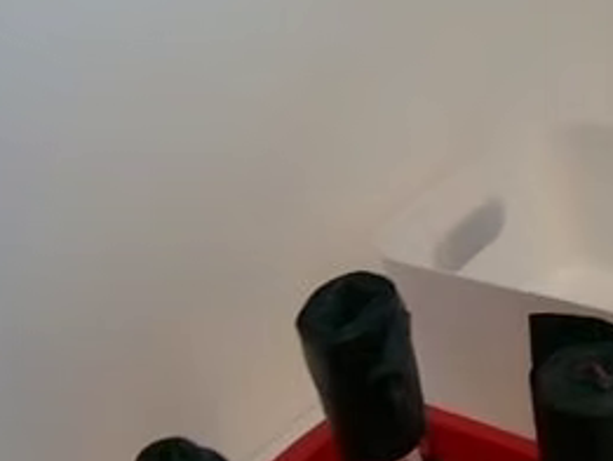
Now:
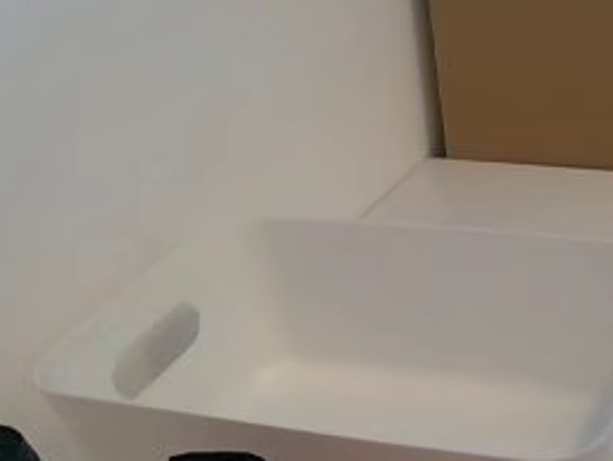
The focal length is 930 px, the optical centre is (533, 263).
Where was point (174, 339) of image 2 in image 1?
[483, 229]
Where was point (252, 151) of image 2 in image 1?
[556, 60]
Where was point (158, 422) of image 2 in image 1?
[482, 293]
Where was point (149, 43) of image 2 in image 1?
out of view
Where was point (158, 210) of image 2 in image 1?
[473, 108]
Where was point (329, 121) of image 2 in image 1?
out of view
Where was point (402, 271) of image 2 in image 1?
out of view
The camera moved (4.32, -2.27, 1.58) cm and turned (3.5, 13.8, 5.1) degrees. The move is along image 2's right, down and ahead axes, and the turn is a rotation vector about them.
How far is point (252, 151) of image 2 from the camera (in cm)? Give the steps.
In image 1: (556, 60)
Lens distortion: small
With the camera's turn undone = (556, 60) rotated by (-3.5, -13.8, -5.1) degrees = (314, 123)
Parallax in x = 314 − 252 = 62 px
Pixels from centre = 314 − 533 = -219 px
Depth = (focal length × move right − pixels from centre × move ahead) / parallax = (930 × 4.32 − (-219) × 1.58) / 62 = (4017.6 − (-346.02)) / 62 = 4363.62 / 62 = 70.4 cm
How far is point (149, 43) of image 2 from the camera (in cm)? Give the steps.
In image 1: out of view, so can't triangulate
Depth ≈ 58.6 cm
